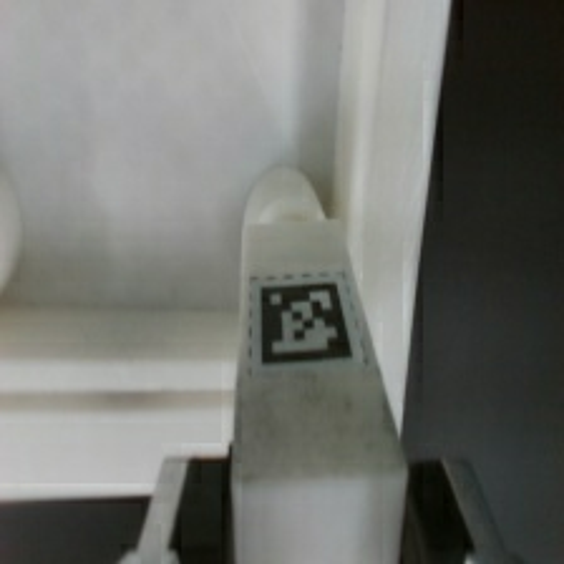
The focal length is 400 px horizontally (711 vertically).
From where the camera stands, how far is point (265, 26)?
0.484 feet

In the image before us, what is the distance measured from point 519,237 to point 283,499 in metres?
0.158

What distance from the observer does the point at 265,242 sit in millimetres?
108

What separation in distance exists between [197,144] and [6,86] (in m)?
0.067

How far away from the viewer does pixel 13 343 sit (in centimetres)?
14.2

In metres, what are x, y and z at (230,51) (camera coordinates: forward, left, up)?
(0.148, 0.021, 0.047)

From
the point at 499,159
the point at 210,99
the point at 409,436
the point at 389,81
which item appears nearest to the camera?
the point at 389,81

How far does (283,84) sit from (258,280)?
69 millimetres

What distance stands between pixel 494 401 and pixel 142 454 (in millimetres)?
165

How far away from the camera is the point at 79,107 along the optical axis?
0.479 ft

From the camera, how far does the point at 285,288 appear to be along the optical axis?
9.7 centimetres

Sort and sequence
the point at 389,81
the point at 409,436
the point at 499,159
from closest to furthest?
the point at 389,81, the point at 499,159, the point at 409,436

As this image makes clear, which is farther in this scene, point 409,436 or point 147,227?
point 409,436

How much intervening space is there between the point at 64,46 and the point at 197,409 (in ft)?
0.285

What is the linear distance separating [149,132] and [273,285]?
7.9cm

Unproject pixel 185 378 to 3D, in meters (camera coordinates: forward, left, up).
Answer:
(0.145, 0.037, -0.021)

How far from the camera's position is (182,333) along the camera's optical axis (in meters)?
0.155

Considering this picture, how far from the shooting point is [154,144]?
15.2 centimetres

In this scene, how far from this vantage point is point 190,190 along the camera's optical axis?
0.157 metres

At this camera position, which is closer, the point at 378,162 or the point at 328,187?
the point at 378,162

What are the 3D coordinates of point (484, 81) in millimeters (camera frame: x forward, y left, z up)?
(163, -81, 45)

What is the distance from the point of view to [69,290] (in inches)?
6.28

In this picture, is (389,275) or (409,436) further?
(409,436)
